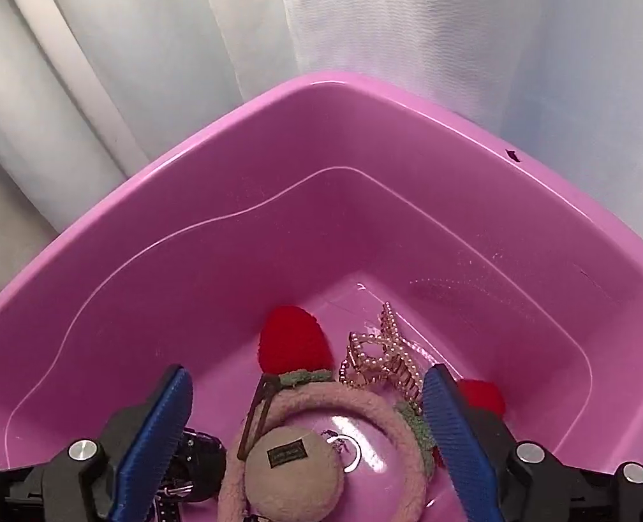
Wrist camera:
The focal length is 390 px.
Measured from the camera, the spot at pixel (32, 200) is 12.3 in away.
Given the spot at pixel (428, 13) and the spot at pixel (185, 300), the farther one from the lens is the spot at pixel (185, 300).
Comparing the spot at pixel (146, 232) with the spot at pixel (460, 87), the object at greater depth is the spot at pixel (146, 232).
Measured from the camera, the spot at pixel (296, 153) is 9.3 in away.
